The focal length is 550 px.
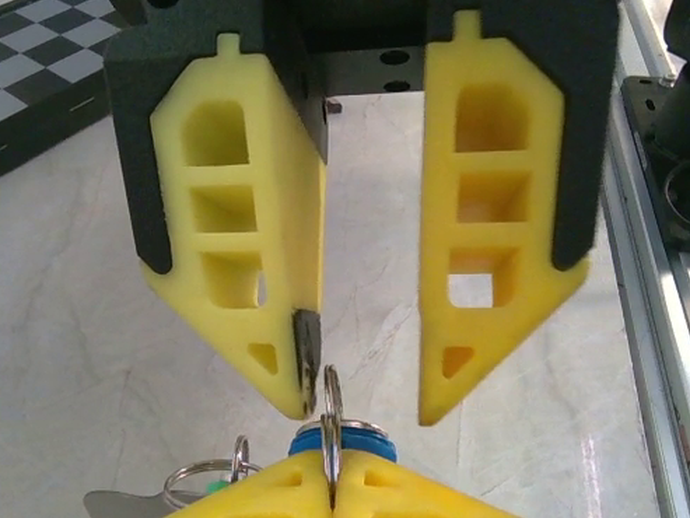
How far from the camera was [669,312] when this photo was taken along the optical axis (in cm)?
32.8

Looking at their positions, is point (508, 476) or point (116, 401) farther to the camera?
point (116, 401)

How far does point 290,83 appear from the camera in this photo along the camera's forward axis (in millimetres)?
99

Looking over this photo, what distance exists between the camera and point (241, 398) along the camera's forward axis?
295 millimetres

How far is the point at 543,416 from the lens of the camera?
11.29 inches

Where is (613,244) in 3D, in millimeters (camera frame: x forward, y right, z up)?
(368, 178, 10)

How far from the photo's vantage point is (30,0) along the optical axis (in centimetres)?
53.5

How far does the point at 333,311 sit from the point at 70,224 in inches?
8.04

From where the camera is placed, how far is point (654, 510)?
0.837 ft

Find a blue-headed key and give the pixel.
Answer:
(340,438)

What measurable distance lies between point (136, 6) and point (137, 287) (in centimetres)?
26.8

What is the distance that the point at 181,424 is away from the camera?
28.5cm

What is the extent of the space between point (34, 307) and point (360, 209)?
8.79 inches

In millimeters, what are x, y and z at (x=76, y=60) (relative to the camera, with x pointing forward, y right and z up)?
(460, -227, 167)

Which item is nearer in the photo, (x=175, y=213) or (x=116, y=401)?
(x=175, y=213)

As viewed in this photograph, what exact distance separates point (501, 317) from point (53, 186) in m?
0.414

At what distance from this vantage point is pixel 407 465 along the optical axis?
0.888 ft
